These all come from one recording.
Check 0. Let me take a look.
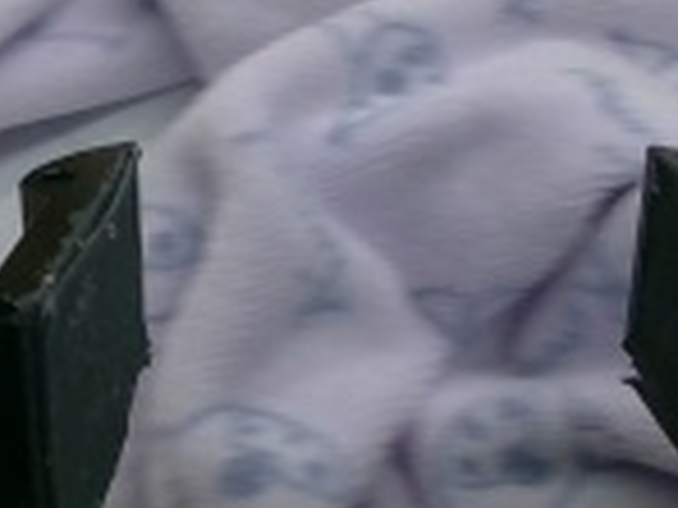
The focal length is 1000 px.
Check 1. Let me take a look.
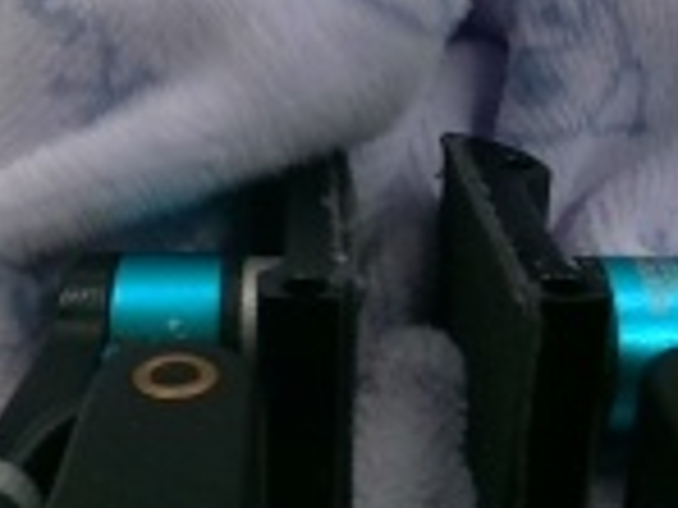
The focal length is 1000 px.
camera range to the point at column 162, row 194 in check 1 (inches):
3.5
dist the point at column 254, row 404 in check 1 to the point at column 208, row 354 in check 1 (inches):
0.3
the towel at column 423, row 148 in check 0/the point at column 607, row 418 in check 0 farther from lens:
towel at column 423, row 148 in check 0
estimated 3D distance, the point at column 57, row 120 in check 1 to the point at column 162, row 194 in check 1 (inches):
0.5
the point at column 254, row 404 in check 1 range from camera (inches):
2.7
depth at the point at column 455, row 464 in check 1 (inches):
3.6
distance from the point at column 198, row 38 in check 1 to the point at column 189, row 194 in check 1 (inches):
0.6
